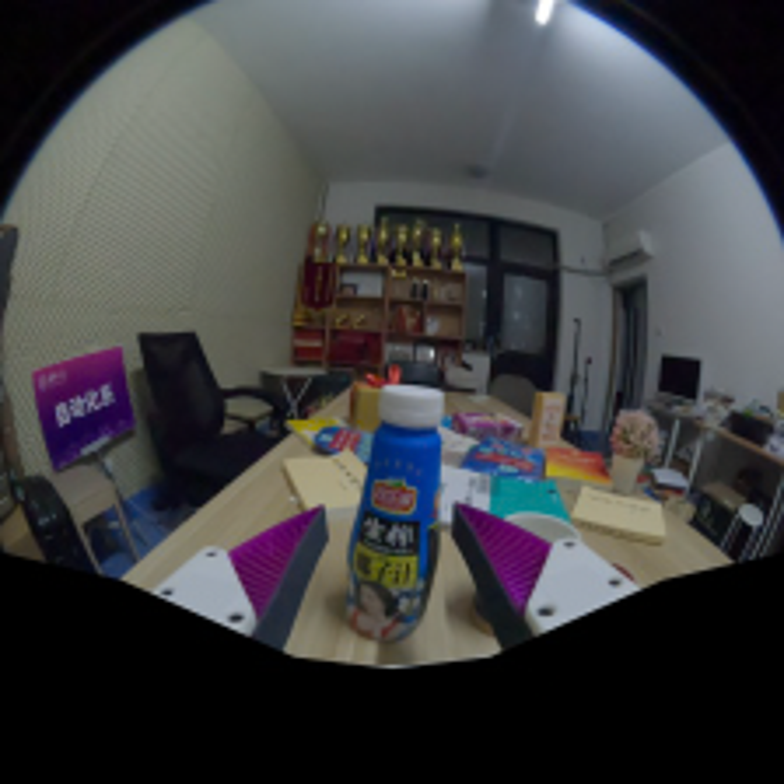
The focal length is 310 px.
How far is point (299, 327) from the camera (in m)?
3.174
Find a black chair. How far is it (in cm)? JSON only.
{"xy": [194, 397], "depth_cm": 126.4}
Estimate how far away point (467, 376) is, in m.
2.865
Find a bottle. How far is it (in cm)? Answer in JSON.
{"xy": [397, 519], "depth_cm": 17.7}
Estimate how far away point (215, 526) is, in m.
0.319
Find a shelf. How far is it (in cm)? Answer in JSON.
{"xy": [390, 302], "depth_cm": 311.9}
